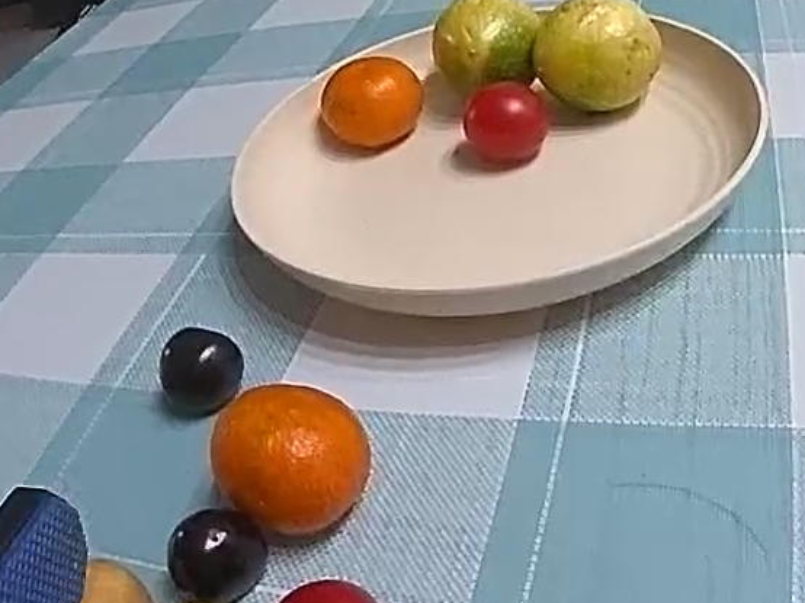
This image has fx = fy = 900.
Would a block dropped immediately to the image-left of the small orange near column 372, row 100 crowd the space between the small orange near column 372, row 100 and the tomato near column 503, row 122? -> no
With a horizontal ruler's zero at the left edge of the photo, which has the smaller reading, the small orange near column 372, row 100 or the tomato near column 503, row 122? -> the small orange
